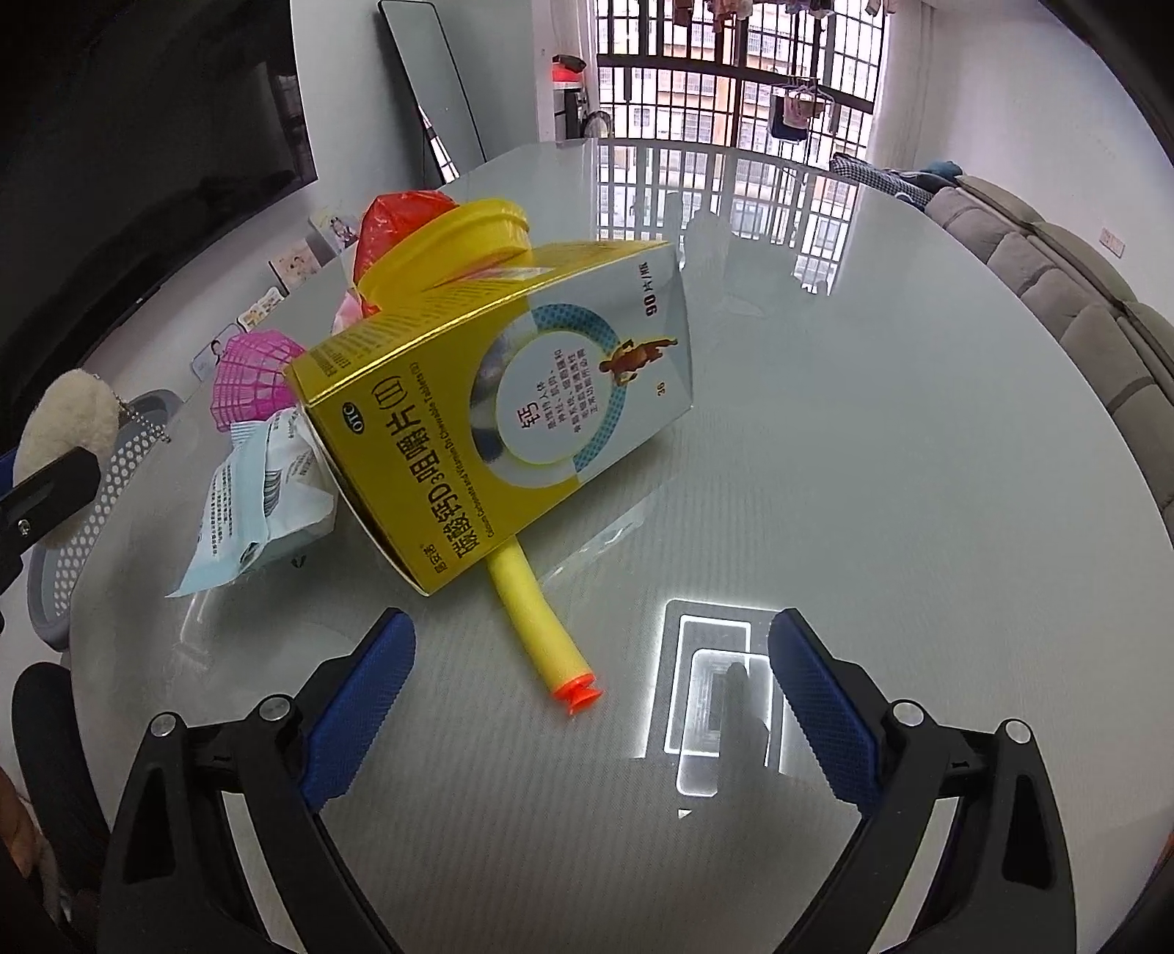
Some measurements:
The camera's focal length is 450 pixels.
In a left-right mirrored copy of the photo, which side of the yellow foam dart is the mask packet seen at [257, 507] on, left or right?
Right.
Would it be false to say the mask packet seen at [257, 507] is to the right of the yellow foam dart from the camera's view?
Yes.
